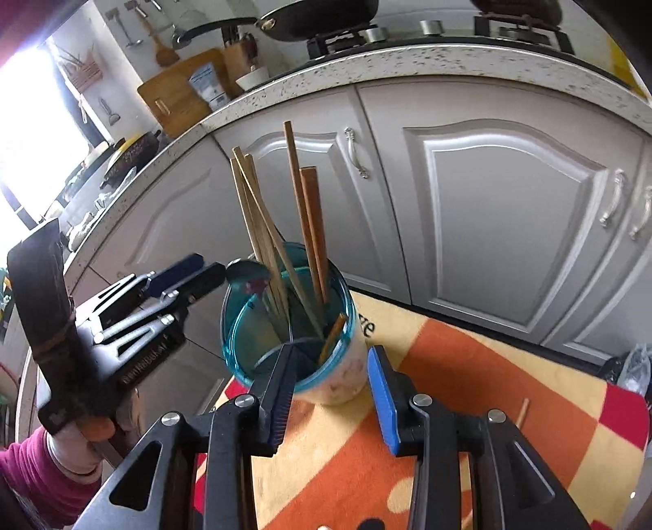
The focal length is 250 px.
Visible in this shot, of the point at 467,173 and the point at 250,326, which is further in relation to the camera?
the point at 467,173

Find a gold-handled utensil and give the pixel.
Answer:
(334, 334)

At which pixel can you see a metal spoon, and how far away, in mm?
[247, 271], 201 mm

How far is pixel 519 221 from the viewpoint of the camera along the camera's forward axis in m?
0.321

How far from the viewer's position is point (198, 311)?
0.682m

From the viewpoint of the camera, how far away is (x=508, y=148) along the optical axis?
0.238 metres

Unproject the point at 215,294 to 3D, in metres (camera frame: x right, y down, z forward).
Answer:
(-0.346, 0.016, 0.718)

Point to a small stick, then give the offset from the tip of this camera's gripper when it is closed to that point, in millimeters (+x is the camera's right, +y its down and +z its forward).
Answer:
(523,410), offset (196, 86, 45)

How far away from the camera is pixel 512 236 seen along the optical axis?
355 millimetres

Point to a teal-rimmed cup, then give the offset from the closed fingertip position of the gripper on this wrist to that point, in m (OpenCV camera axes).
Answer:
(338,379), offset (0.007, 0.034, 0.057)

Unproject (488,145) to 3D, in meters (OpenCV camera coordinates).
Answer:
(0.225, -0.202, 0.256)

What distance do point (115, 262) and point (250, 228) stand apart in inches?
19.88

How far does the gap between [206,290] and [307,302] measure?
9.8cm

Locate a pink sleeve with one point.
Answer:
(49, 469)

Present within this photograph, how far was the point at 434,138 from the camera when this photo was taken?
30.1 centimetres

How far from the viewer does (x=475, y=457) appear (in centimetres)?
5.8

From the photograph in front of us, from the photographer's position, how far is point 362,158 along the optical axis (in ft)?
1.332

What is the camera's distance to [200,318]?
2.277 feet

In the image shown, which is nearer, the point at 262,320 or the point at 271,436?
the point at 271,436

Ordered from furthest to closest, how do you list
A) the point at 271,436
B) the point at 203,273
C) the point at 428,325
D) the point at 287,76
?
the point at 287,76 > the point at 428,325 > the point at 203,273 > the point at 271,436

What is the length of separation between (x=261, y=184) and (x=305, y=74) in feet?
1.315

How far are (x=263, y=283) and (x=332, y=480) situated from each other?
0.216m
